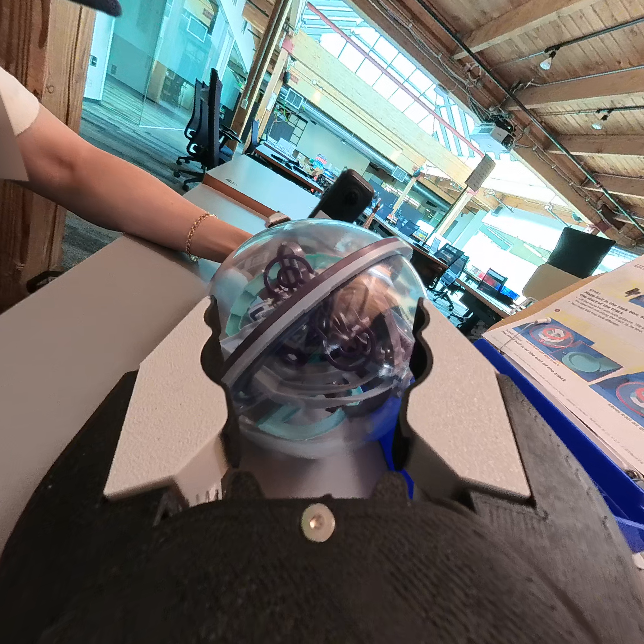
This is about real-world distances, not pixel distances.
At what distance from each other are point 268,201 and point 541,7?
14.136 ft

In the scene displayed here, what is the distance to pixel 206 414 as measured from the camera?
0.238 feet

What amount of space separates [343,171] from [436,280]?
406.8 cm

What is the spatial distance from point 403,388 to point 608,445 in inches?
11.73

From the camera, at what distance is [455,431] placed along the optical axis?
0.070 meters

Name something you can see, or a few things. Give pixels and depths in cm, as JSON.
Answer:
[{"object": "maze ball", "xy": [315, 349], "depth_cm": 14.1}, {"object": "table", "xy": [84, 330], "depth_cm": 21.0}]

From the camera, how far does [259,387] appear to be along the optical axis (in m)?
0.140

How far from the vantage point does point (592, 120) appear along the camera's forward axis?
4343mm

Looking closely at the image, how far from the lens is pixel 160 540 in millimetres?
47

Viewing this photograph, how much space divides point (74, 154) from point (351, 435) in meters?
0.409

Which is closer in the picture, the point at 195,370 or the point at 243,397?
the point at 195,370

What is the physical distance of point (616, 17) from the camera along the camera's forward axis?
284.4 centimetres

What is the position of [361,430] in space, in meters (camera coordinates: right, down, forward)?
(0.022, 0.060, 0.160)

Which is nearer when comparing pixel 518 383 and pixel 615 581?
pixel 615 581

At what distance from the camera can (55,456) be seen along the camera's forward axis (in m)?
0.145

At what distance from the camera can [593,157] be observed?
4971 mm

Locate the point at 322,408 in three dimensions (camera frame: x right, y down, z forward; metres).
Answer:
(0.000, 0.043, 0.145)
